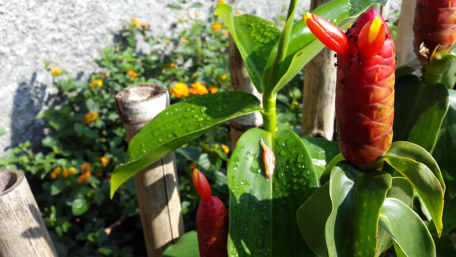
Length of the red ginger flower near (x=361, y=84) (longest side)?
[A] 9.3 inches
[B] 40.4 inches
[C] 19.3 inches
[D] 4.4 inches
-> D
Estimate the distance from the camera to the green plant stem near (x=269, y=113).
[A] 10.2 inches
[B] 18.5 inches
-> B
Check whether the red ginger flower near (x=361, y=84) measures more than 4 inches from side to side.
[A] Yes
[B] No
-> B
